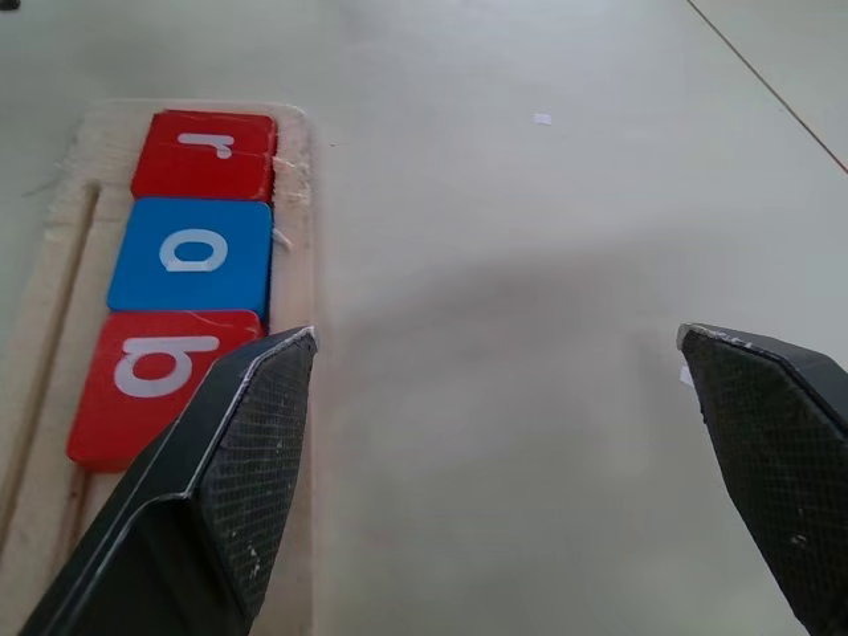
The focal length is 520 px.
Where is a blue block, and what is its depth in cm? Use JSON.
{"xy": [192, 252], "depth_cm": 11.5}
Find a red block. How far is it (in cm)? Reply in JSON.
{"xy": [199, 155], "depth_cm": 13.0}
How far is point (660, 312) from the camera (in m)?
0.130
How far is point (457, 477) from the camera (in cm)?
10.5
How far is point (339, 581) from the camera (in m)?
0.091
